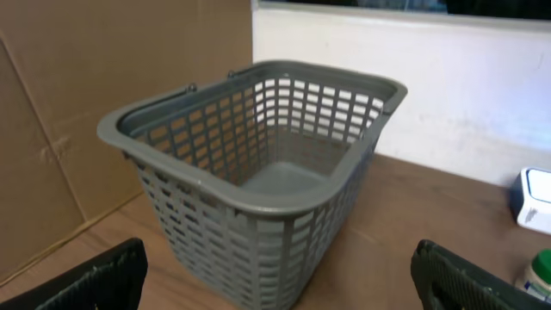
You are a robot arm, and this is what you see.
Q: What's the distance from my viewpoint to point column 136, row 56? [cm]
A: It's roughly 53.5 cm from the lens.
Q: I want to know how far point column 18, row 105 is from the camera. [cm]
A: I'd say 39.6 cm.
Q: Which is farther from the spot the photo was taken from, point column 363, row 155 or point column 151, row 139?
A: Farther: point column 151, row 139
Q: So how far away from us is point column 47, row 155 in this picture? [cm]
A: Close to 44.8 cm.
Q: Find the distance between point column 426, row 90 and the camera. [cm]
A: That's 70.7 cm.
